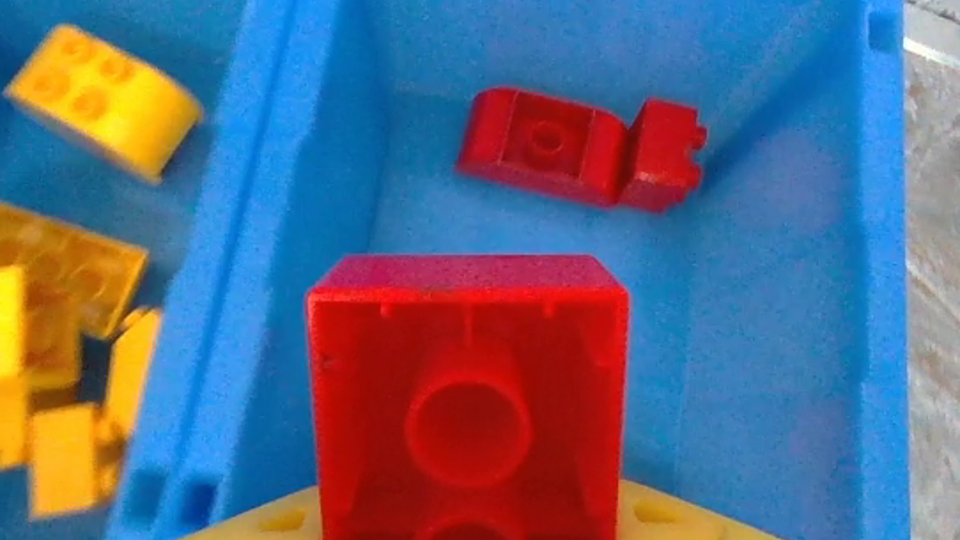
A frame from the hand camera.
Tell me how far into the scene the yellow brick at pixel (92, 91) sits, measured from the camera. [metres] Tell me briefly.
The yellow brick at pixel (92, 91) is at a depth of 0.240m.
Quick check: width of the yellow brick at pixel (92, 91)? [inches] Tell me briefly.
The yellow brick at pixel (92, 91) is approximately 1.4in in width.
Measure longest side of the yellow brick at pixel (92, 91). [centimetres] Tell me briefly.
The maximum extent of the yellow brick at pixel (92, 91) is roughly 5.8cm.
